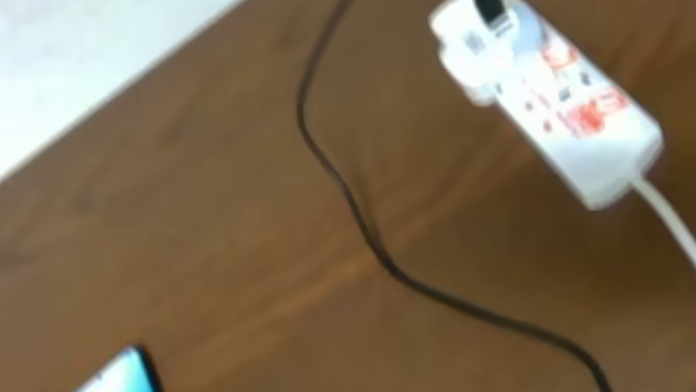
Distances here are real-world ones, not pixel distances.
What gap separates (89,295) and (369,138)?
267 mm

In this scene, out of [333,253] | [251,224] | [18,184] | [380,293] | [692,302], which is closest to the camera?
[692,302]

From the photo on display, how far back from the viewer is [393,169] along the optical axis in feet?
1.763

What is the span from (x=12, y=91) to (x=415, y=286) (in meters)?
0.448

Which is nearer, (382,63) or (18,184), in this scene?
(382,63)

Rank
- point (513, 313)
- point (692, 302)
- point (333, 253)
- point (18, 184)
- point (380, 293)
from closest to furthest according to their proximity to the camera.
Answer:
point (692, 302), point (513, 313), point (380, 293), point (333, 253), point (18, 184)

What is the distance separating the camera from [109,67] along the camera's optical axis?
0.722 meters

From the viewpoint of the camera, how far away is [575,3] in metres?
0.533

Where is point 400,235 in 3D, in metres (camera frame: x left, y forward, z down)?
(-0.038, 0.506, 0.028)

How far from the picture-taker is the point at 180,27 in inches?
28.32

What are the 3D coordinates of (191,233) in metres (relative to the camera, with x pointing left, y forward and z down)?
(0.124, 0.600, 0.030)

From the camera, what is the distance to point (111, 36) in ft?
2.292

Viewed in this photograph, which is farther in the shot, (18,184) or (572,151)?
(18,184)

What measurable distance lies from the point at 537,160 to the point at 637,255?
99mm

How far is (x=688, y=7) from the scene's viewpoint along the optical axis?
0.486 metres

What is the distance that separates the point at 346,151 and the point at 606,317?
9.52 inches

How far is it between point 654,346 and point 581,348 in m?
0.041

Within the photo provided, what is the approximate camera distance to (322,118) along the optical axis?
59.4cm

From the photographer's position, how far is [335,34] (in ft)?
2.090

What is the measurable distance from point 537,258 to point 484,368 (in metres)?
0.077

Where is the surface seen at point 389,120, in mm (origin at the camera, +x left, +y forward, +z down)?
(-33, 562, -59)

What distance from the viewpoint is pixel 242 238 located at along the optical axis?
0.572 metres

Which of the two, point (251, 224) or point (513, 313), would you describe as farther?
point (251, 224)
